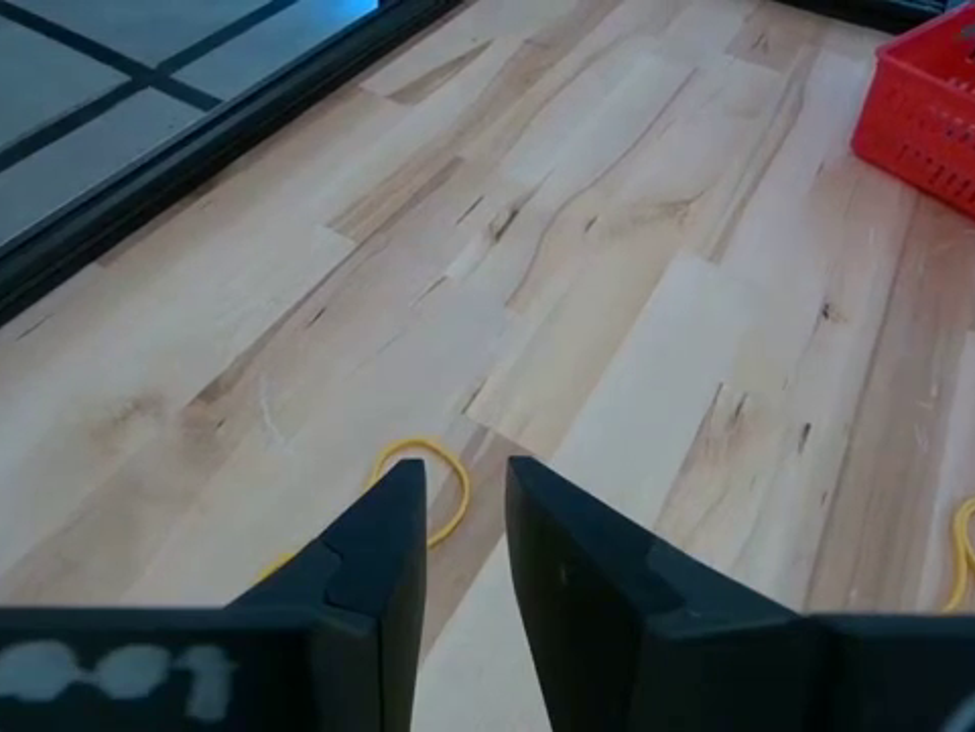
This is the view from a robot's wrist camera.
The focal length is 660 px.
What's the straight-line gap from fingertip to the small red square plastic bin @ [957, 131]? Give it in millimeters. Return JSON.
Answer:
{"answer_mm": 383}
